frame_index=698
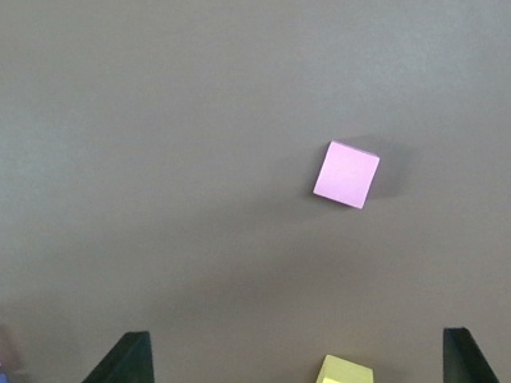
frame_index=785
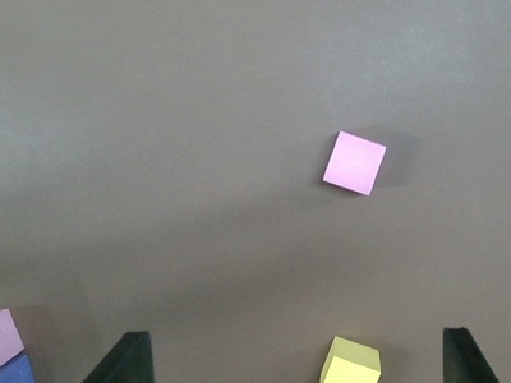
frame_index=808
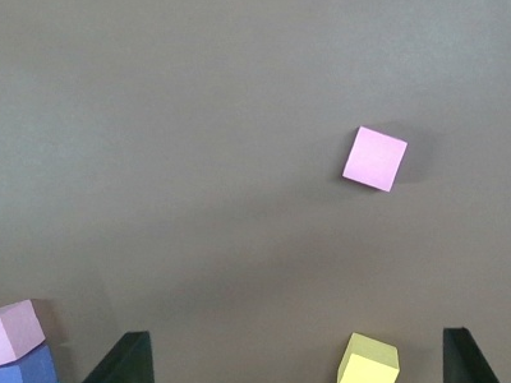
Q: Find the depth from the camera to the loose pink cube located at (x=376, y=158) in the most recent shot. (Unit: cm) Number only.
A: 58.4
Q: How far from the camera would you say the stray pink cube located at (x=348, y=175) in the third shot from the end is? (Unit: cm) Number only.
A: 56.3
